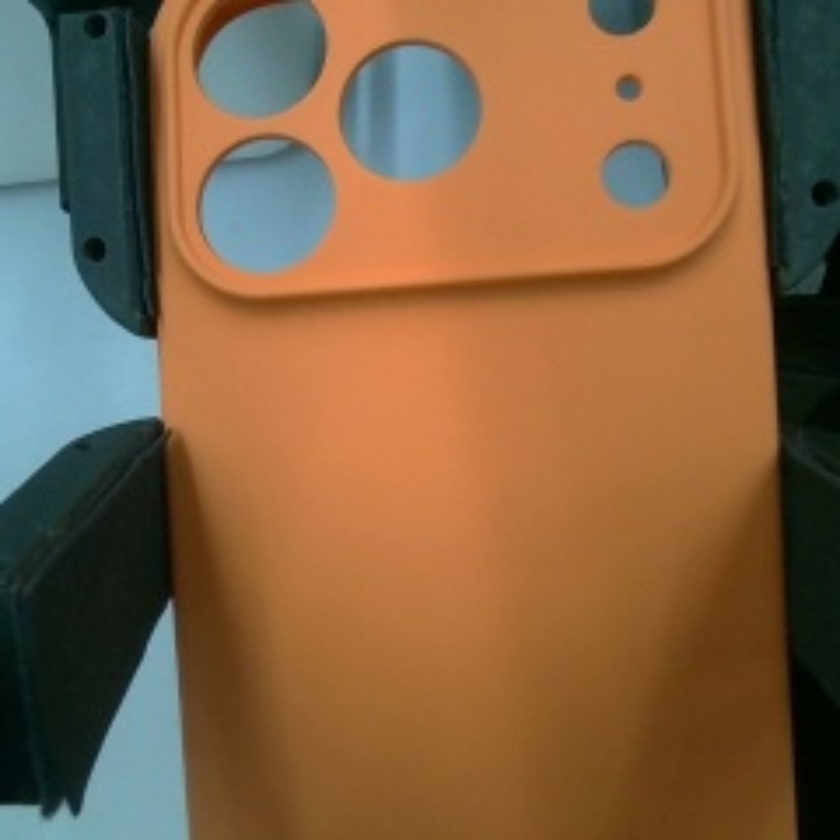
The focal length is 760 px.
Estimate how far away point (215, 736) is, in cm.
9.7
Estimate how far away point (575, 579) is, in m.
0.091
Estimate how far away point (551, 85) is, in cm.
9.2
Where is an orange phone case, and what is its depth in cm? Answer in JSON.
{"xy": [467, 400], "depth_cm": 9.2}
